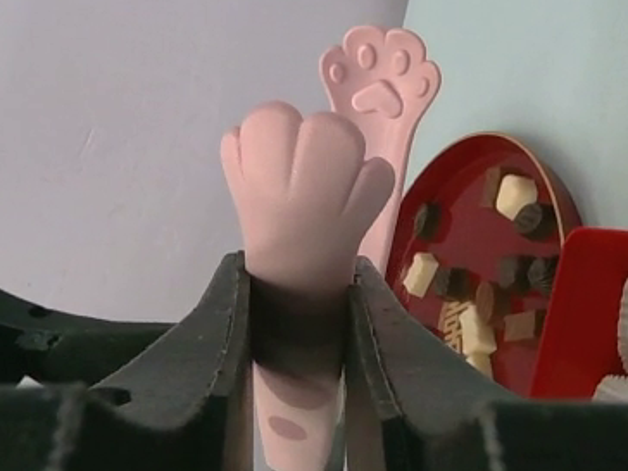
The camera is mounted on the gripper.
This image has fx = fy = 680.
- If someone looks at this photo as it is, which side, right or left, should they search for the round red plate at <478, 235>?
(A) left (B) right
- (B)
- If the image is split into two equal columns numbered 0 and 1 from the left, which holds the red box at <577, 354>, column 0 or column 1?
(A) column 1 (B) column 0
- (A)
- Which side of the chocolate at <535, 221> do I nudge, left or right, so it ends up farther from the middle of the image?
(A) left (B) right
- (A)
